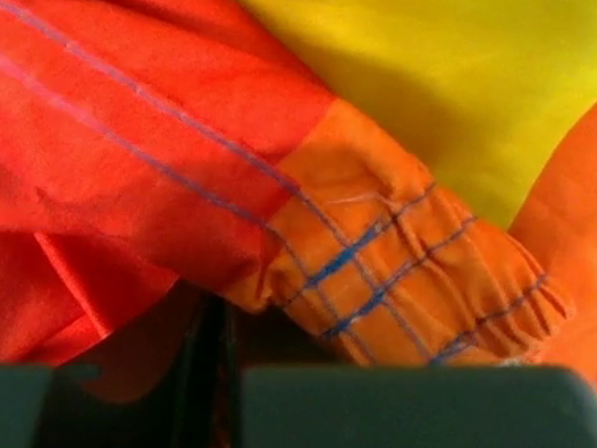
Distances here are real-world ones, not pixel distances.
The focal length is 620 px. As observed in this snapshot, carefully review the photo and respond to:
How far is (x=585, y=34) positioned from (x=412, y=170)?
4.1 centimetres

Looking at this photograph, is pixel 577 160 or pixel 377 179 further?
pixel 577 160

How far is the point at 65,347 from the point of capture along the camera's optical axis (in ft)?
0.434

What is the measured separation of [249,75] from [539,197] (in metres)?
0.070

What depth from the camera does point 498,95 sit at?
12.1cm

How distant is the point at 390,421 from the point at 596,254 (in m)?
0.117

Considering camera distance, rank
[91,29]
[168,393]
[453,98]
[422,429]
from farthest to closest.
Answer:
1. [453,98]
2. [91,29]
3. [168,393]
4. [422,429]

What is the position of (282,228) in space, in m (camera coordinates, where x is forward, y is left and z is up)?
(0.102, 0.003, -0.001)

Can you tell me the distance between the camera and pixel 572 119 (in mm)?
125

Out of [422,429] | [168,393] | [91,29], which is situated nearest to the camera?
[422,429]

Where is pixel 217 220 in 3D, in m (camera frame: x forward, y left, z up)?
(0.100, 0.013, 0.001)

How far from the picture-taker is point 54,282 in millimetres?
130

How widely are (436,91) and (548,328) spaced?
47 mm

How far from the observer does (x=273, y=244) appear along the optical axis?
10.2cm

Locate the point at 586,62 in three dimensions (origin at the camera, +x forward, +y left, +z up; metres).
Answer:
(0.116, -0.053, 0.030)

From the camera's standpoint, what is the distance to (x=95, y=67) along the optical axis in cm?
9.3

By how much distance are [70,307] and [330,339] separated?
61 millimetres

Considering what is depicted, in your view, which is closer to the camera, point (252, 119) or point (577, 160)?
point (252, 119)

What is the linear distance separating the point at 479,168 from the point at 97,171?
0.077 meters

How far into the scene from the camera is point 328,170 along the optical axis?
10.2 centimetres

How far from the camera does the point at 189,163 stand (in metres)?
0.097

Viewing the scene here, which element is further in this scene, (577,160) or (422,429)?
(577,160)

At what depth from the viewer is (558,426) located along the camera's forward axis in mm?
33
